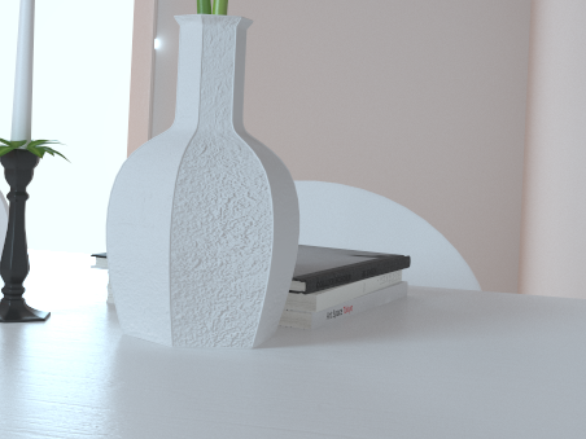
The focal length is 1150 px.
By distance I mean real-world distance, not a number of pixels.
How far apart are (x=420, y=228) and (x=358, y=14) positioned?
2.21 m

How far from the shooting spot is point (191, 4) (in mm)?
3516

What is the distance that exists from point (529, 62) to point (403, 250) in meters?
2.12

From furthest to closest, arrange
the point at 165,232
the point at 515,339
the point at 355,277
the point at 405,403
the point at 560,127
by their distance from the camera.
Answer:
the point at 560,127 → the point at 355,277 → the point at 515,339 → the point at 165,232 → the point at 405,403

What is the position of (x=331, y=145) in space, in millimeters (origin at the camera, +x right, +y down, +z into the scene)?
(114, -224, 3491)

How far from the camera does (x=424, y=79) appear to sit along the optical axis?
11.3ft

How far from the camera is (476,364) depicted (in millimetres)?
836

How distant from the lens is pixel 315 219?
137cm

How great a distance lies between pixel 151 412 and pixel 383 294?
49 centimetres

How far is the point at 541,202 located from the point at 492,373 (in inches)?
77.7

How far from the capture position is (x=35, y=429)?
58 cm

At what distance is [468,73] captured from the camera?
3423 mm

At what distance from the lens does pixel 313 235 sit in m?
1.37

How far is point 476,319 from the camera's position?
1043mm

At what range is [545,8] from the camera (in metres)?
2.85

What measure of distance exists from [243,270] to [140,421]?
22cm

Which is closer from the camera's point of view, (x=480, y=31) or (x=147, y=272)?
(x=147, y=272)

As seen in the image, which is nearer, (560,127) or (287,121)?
(560,127)

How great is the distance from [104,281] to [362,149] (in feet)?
7.87

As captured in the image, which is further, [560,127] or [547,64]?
[547,64]

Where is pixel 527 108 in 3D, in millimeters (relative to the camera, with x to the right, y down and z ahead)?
(663, -321, 3359)

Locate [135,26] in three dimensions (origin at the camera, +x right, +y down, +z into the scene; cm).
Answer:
(-49, -60, 351)

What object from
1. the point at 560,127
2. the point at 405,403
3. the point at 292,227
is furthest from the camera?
the point at 560,127
